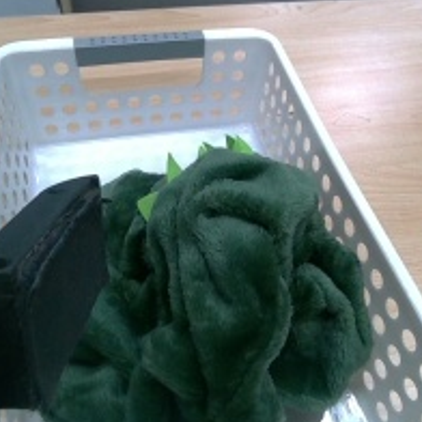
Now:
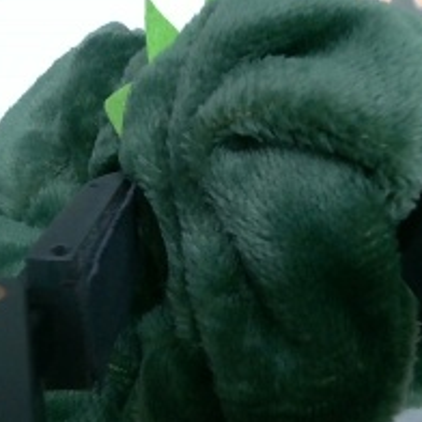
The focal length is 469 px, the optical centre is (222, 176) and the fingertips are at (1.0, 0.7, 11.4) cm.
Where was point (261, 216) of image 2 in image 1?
[217, 242]
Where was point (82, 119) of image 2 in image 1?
[119, 217]
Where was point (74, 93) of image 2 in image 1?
[115, 203]
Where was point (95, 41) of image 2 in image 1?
[129, 177]
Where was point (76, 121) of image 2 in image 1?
[115, 219]
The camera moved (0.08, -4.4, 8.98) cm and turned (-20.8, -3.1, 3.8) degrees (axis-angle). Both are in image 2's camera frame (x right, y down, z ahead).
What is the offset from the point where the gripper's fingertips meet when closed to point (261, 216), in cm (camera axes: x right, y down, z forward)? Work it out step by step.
Match in image 1: (217, 242)
Lens distortion: small
Without the rotation = (217, 242) rotated by (20.8, 3.1, -3.8) degrees = (241, 69)
Disparity in y = 69 - 216 = -147 px
Pixels from centre = 69 - 176 = -107 px
Depth = (focal length * move down - pixels from centre * move ahead) / disparity = (469 * (-4.4) - (-107) * 8.98) / (-147) = (-2063.6 - (-960.86)) / (-147) = -1102.74 / (-147) = 7.5 cm
Right of the camera = (x - centre x) * depth / focal length = (261 - 222) * 7.5 / 469 = 0.6 cm
Down from the camera = (y - centre y) * depth / focal length = (216 - 176) * 7.5 / 469 = 0.6 cm
Offset = (right, down, depth) - fingertips = (0.6, 0.6, 7.5) - (1.0, 0.7, 11.4) = (-0.4, -0.1, -3.9) cm
Between the fingers? maybe
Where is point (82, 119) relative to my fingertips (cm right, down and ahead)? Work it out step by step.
Match in image 1: (119, 217)
Lens distortion: small
Without the rotation = (119, 217) rotated by (20.8, 3.1, -3.8) degrees = (140, 50)
Disparity in y = 50 - 119 = -69 px
Pixels from centre = 50 - 176 = -126 px
Depth = (focal length * move down - pixels from centre * move ahead) / disparity = (469 * (-4.4) - (-126) * 8.98) / (-69) = (-2063.6 - (-1131.48)) / (-69) = -932.12 / (-69) = 13.5 cm
Right of the camera = (x - centre x) * depth / focal length = (82 - 222) * 13.5 / 469 = -4.0 cm
Down from the camera = (y - centre y) * depth / focal length = (119 - 176) * 13.5 / 469 = -1.6 cm
Offset = (right, down, depth) - fingertips = (-4.0, -1.6, 13.5) - (1.0, 0.7, 11.4) = (-5.0, -2.3, 2.1) cm
Between the fingers? no
